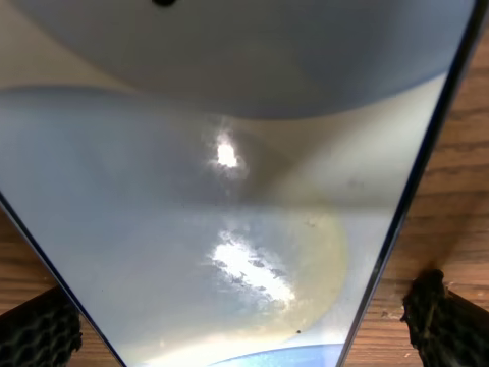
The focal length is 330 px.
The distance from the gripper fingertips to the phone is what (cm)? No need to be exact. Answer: About 6cm.
